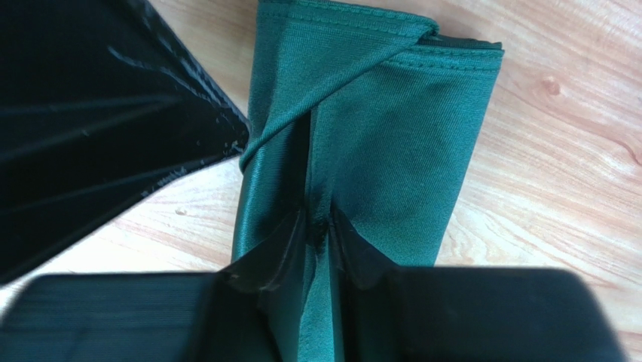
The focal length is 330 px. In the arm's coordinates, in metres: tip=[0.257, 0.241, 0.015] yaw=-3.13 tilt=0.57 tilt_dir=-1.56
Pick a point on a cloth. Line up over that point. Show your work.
Cloth: pixel (371, 90)
Going straight down, the gripper lands at: (315, 217)
Offset right in the picture ~ 0.022 m
Offset up in the picture ~ 0.057 m
Picture right, in the arm's axes = (cos(yaw), sin(yaw)) = (cos(-3.13), sin(-3.13)) = (-1.000, -0.012)
Picture up, in the arm's axes = (-sin(yaw), cos(yaw)) = (0.012, -1.000)
Move = offset right * picture right + offset up * picture up = 0.022 * (-1.000, -0.012) + 0.057 * (0.012, -1.000) = (-0.021, -0.057) m
New position = tip + move = (0.257, 0.241) + (-0.021, -0.057) = (0.236, 0.184) m
Length of the move = sqrt((-0.021)**2 + (-0.057)**2) = 0.061 m
Lined up to begin with (within 0.02 m)? 0.061 >= 0.02, so no
